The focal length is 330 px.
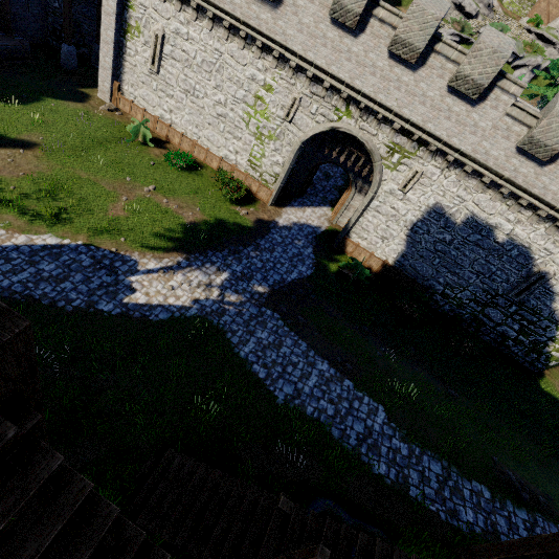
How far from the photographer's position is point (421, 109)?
49.2 ft

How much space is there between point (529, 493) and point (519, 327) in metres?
10.4

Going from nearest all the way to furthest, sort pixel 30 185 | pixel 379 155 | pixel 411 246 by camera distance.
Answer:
pixel 30 185 → pixel 379 155 → pixel 411 246

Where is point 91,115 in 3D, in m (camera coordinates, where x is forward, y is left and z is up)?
(19.61, 11.46, 10.02)

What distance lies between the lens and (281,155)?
19.3 metres

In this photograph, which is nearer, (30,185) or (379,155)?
(30,185)

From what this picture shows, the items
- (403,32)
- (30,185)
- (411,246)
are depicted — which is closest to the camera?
(403,32)

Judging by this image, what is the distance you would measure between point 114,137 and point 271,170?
31.3ft

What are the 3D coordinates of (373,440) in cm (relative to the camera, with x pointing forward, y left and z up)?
(1226, -329, -561)

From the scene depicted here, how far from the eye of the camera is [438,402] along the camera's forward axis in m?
15.1

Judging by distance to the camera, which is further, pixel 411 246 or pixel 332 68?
pixel 411 246

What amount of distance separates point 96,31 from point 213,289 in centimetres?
2197

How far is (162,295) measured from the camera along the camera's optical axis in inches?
548

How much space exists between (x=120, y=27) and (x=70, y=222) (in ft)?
42.3

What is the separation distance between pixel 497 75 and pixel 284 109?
980cm

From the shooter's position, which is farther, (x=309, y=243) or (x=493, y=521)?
(x=309, y=243)

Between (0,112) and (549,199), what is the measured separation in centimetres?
2728

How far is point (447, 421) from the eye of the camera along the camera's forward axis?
14.2 metres

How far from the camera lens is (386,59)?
47.1 feet

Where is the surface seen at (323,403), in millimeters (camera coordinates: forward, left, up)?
(12811, -1639, -4558)

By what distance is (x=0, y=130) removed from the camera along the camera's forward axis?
15864 mm

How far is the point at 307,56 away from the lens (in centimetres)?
1541

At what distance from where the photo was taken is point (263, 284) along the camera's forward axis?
1668cm
